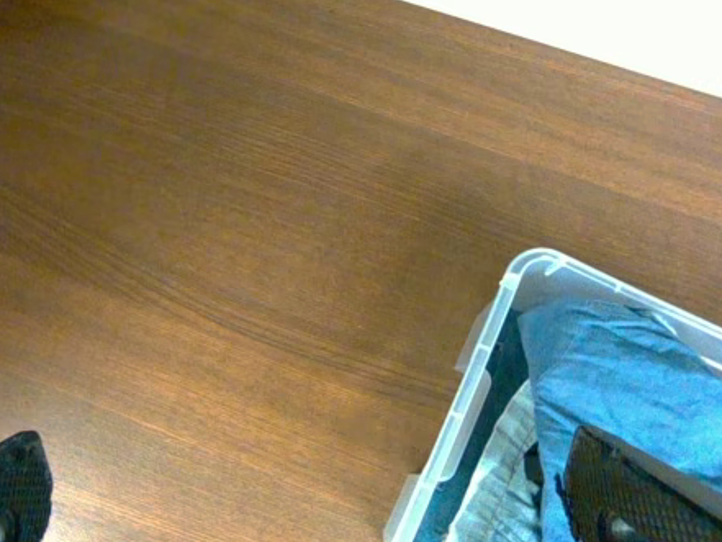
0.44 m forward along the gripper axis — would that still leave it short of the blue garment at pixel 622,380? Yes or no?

no

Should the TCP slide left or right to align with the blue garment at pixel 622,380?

right

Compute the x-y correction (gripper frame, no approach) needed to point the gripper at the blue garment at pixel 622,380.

0.199 m to the right; 0.142 m down

